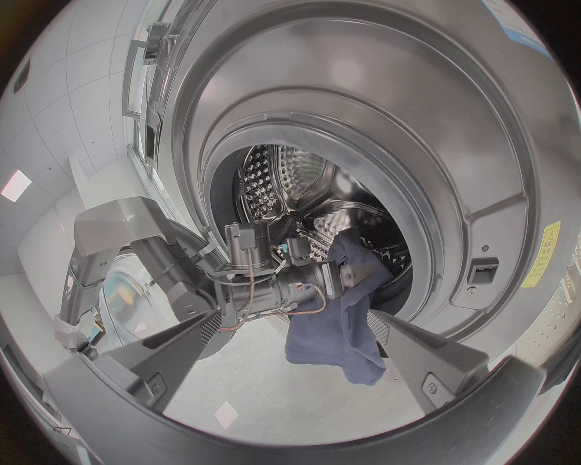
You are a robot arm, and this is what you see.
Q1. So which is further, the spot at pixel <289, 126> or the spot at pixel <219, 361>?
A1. The spot at pixel <219, 361>.

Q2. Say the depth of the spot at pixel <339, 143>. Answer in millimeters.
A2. 79 millimeters.

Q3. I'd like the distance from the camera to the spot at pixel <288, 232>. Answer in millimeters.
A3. 510 millimeters.

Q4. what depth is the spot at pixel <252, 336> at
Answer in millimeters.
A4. 647 millimeters.

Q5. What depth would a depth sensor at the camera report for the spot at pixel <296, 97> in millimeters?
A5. 78 millimeters.

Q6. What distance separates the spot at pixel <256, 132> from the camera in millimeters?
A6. 103 millimeters.

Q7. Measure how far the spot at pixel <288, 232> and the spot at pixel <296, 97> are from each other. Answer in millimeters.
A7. 441 millimeters.

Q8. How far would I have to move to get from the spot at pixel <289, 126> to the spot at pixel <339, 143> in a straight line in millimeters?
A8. 34 millimeters.

